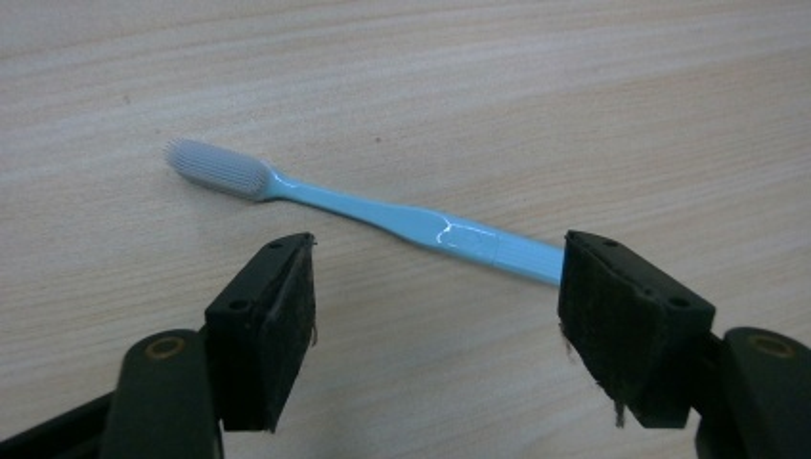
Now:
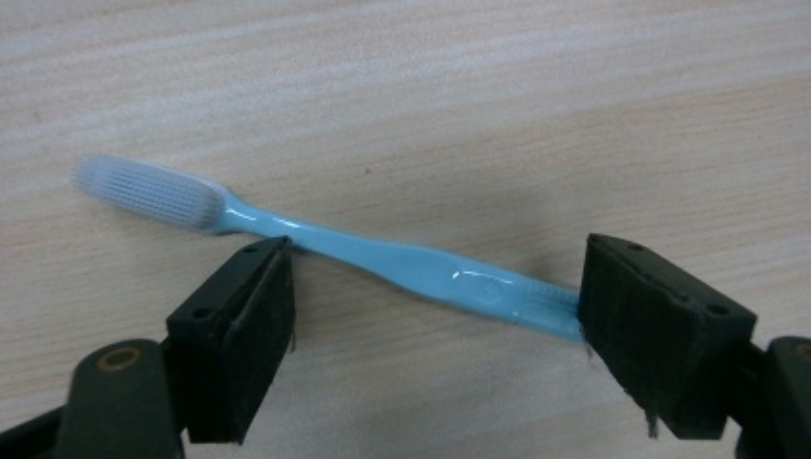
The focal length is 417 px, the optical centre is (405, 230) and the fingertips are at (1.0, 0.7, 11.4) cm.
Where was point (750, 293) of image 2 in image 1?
[663, 229]
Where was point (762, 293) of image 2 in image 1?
[669, 229]
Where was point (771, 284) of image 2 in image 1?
[678, 221]
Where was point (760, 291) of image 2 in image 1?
[668, 227]
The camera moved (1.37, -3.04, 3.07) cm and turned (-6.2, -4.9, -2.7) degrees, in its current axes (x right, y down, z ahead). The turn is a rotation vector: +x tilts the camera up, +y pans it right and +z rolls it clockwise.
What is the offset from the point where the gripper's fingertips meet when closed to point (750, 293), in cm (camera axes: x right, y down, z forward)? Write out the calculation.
Match in image 1: (663, 229)
Lens distortion: small
Without the rotation = (663, 229) rotated by (6.2, 4.9, 2.7) degrees = (717, 196)
Disparity in y = 196 - 293 = -97 px
Pixels from centre = 196 - 230 = -34 px
Depth = (focal length · move down - pixels from centre · move ahead) / disparity = (417 · (-3.04) - (-34) · 3.07) / (-97) = (-1267.68 - (-104.38)) / (-97) = -1163.3 / (-97) = 12.0 cm
Right of the camera = (x - centre x) · depth / focal length = (750 - 405) · 12.0 / 417 = 9.9 cm
Down from the camera = (y - centre y) · depth / focal length = (293 - 230) · 12.0 / 417 = 1.8 cm
Offset = (right, down, depth) - fingertips = (9.9, 1.8, 12.0) - (1.0, 0.7, 11.4) = (8.9, 1.1, 0.6) cm
Would the fingertips close on that exact spot? no
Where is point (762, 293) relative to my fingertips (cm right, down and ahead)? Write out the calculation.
Match in image 1: (669, 229)
Lens distortion: small
Without the rotation = (669, 229) rotated by (6.2, 4.9, 2.7) degrees = (724, 196)
Disparity in y = 196 - 293 = -97 px
Pixels from centre = 196 - 230 = -34 px
Depth = (focal length · move down - pixels from centre · move ahead) / disparity = (417 · (-3.04) - (-34) · 3.07) / (-97) = (-1267.68 - (-104.38)) / (-97) = -1163.3 / (-97) = 12.0 cm
Right of the camera ≈ 10.4 cm
Down from the camera ≈ 1.9 cm
Offset = (right, down, depth) - fingertips = (10.4, 1.9, 12.0) - (1.0, 0.7, 11.4) = (9.4, 1.2, 0.6) cm
Would the fingertips close on that exact spot? no
